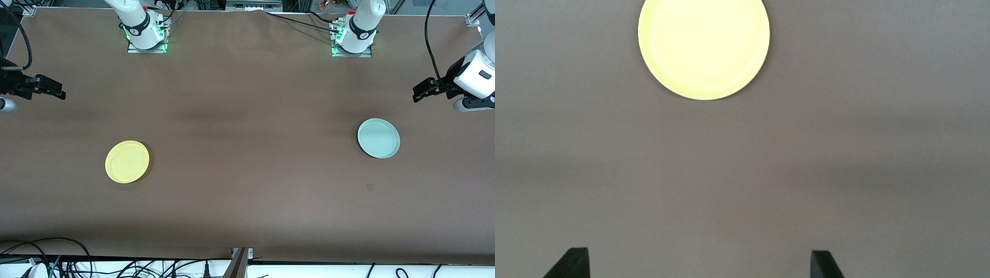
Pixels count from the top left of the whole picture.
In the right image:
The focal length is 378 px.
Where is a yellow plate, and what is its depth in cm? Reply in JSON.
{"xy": [704, 33], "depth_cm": 54.1}
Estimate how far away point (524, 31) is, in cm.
55.0
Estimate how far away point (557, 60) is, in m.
0.559
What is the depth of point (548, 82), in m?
0.567
